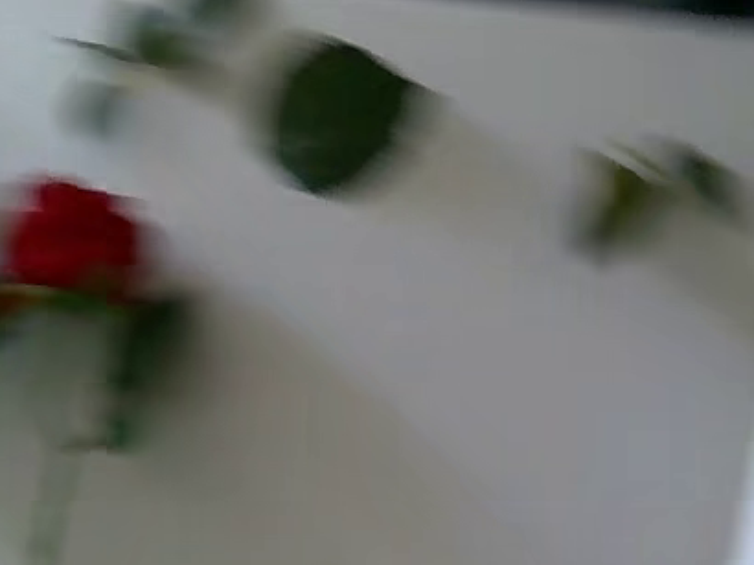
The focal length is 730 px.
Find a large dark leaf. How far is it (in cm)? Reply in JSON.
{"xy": [335, 111], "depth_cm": 41.7}
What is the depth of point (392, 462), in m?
0.382
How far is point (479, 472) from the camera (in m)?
0.369
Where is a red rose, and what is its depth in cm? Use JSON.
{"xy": [74, 238], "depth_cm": 39.6}
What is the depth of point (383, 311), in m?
0.403
